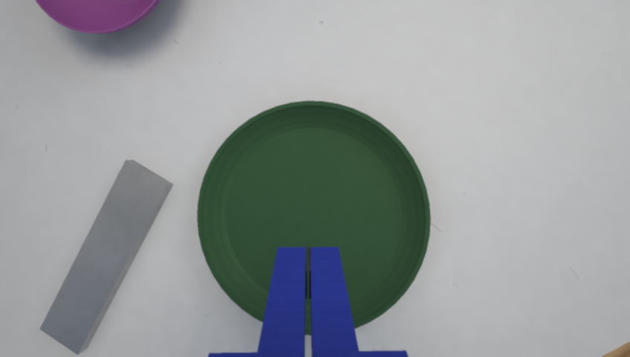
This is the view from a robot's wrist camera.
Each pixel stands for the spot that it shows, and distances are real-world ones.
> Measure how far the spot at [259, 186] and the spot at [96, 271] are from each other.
4.6 inches
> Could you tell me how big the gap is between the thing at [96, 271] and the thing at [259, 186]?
0.9 inches
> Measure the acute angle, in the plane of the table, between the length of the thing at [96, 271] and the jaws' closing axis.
60 degrees
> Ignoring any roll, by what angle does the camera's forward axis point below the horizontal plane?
83 degrees
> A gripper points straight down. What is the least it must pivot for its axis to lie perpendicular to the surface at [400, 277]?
40 degrees
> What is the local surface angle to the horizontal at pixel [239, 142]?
40 degrees
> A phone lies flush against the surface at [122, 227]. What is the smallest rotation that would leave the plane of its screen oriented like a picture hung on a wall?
90 degrees
